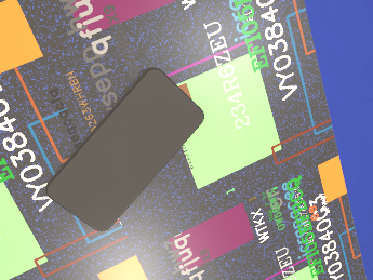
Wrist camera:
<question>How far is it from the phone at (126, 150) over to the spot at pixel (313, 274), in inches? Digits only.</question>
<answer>10.9</answer>
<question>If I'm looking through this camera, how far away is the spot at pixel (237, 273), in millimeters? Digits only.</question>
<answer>404</answer>
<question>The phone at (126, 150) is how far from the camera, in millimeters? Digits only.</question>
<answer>322</answer>
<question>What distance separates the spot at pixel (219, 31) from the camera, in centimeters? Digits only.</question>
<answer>33.4</answer>
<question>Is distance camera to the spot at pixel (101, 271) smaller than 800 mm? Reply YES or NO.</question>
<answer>YES.</answer>
